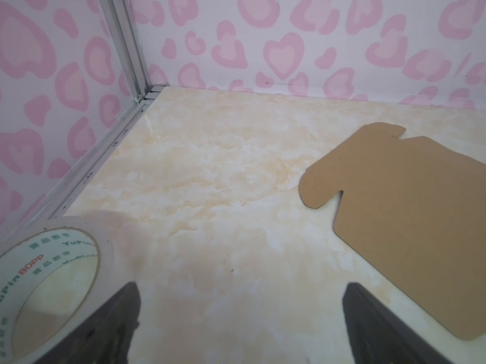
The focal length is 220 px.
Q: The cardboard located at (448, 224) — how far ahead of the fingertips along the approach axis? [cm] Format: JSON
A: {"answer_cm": 11.4}
